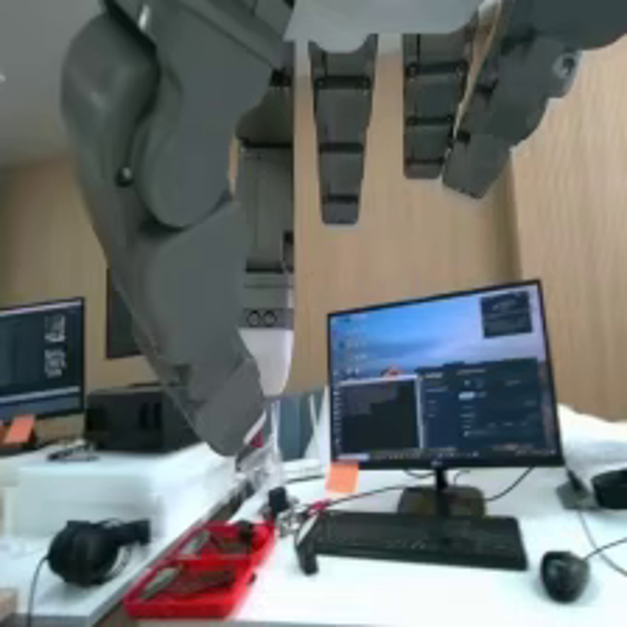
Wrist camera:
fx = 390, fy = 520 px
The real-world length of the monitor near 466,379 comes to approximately 52.6 cm.
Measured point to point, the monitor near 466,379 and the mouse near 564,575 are 38.8 cm apart.
